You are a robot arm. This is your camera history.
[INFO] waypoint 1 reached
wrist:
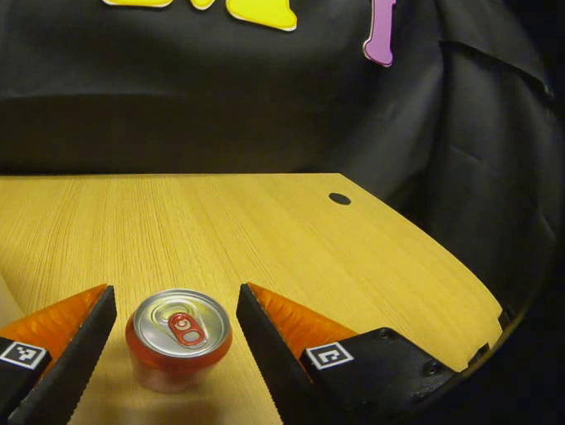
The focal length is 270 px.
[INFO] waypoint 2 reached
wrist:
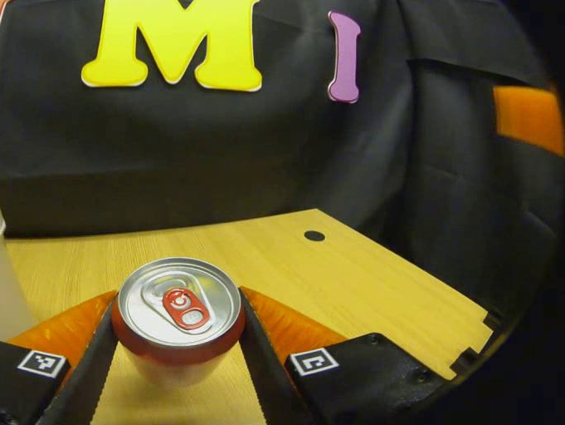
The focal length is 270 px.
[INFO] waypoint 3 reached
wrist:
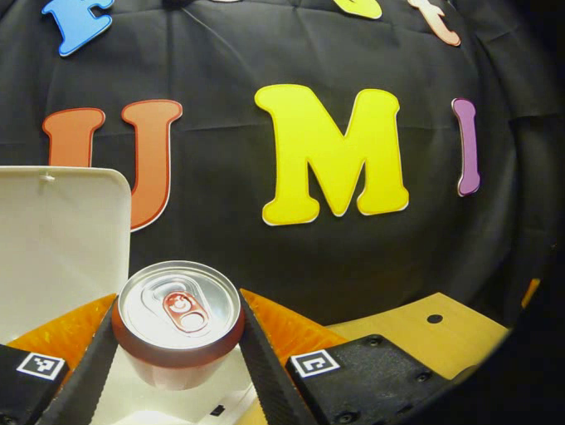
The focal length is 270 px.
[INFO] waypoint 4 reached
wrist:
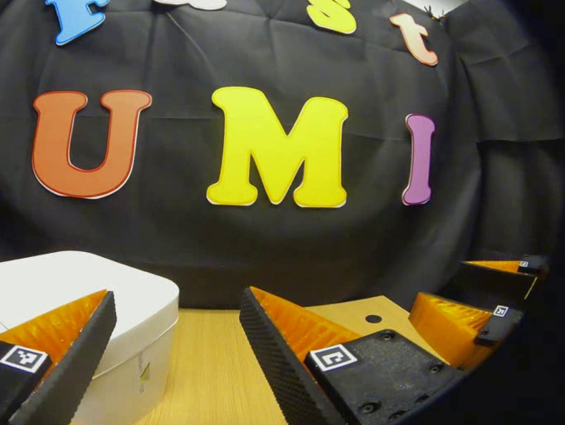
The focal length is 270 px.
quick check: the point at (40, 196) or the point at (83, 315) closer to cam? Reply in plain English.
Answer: Of the point at (40, 196) and the point at (83, 315), nearest the camera position is the point at (83, 315).
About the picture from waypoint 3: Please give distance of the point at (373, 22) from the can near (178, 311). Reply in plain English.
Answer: The distance of the point at (373, 22) from the can near (178, 311) is about 85.6 centimetres.
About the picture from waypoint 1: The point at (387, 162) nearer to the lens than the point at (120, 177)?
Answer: no
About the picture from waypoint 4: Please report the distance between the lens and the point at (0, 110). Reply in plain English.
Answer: The point at (0, 110) appears at a camera distance of 32.0 centimetres.
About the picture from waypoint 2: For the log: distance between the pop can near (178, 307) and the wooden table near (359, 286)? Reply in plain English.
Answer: The distance separating the pop can near (178, 307) and the wooden table near (359, 286) is roughly 42.9 centimetres.
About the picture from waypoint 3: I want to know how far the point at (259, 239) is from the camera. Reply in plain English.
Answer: The estimated depth of the point at (259, 239) from the camera is 49.6 centimetres.
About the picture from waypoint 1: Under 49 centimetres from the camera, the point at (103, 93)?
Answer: yes
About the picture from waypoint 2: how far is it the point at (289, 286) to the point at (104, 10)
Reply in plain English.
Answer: The point at (104, 10) lies at a distance from the point at (289, 286) of about 62.7 centimetres.
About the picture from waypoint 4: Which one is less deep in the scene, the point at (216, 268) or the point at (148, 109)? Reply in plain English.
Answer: Looking at the point at (216, 268) and the point at (148, 109), the camera sits closer to the point at (148, 109).
